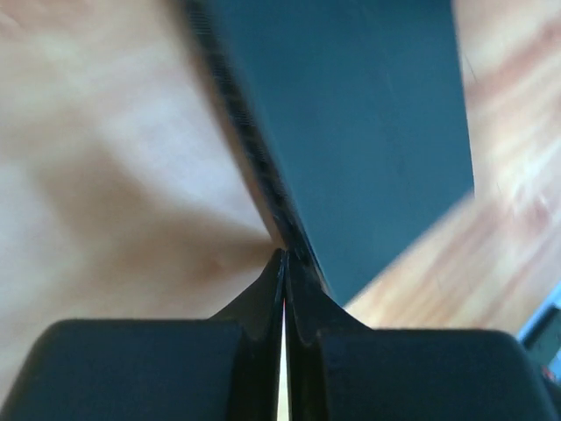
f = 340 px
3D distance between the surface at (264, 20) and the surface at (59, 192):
9cm
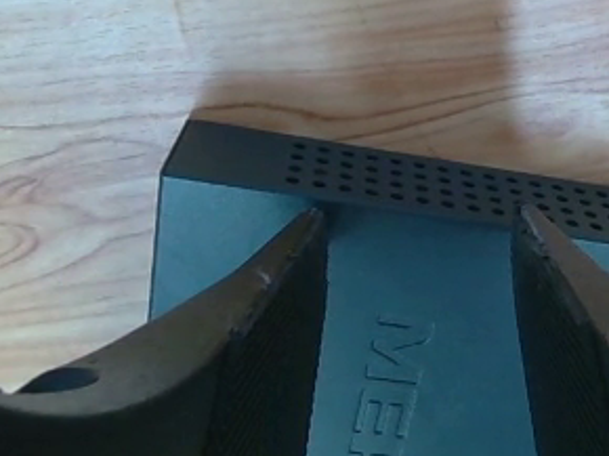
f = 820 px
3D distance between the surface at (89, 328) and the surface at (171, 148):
5cm
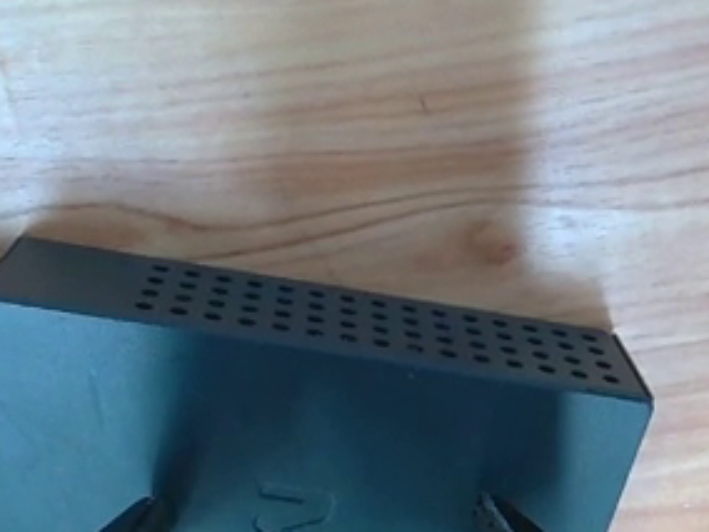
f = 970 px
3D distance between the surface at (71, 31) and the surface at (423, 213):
6cm
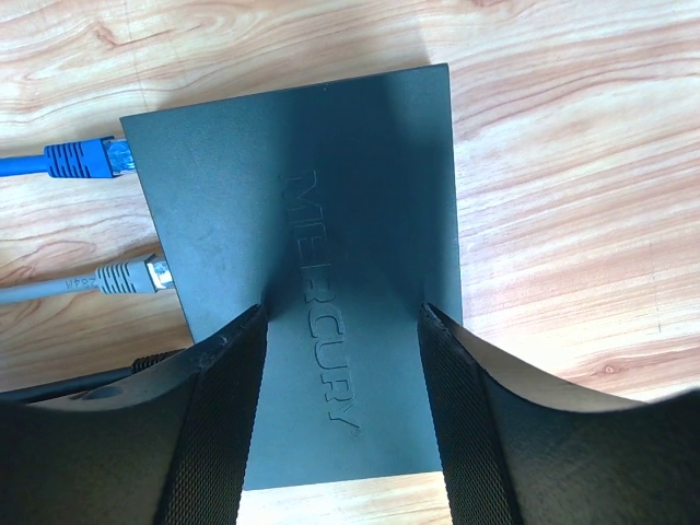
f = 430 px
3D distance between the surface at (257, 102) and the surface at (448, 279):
8cm
